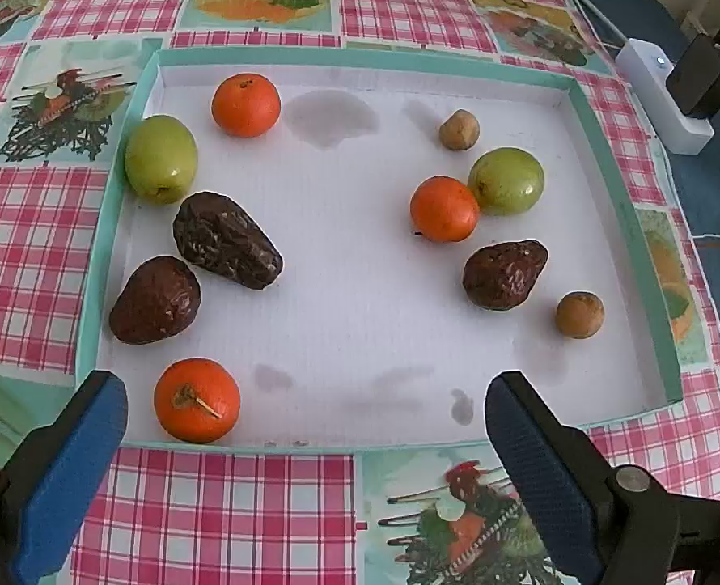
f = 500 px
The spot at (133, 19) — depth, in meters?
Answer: 0.31 m.
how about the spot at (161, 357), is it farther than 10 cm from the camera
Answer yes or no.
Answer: Yes.
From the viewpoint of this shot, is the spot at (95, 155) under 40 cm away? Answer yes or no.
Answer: Yes.
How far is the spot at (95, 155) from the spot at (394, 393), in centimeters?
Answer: 22 cm.
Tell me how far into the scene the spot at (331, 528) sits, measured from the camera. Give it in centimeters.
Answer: 20 cm.
